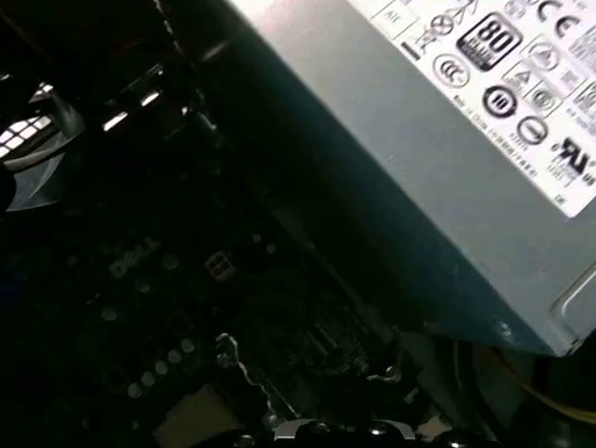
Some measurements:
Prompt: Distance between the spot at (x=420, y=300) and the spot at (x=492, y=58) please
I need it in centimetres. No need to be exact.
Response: 7 centimetres.

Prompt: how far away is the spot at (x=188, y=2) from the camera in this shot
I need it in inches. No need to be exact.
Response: 5 inches.

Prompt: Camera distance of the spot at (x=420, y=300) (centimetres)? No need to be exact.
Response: 14 centimetres.

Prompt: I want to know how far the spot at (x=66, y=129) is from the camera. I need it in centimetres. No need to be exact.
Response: 16 centimetres.

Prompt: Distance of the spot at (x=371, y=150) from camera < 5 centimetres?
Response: No.

